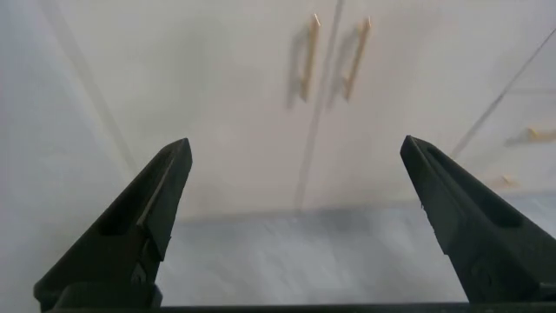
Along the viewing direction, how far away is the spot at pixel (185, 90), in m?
approximately 0.480 meters
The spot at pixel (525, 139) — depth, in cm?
approximately 74.3 centimeters
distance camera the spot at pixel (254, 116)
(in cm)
approximately 54.1 centimeters
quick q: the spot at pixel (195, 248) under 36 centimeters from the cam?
no
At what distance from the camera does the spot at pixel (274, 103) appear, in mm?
approximately 523 millimeters
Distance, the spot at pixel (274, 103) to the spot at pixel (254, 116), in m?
approximately 0.047 meters
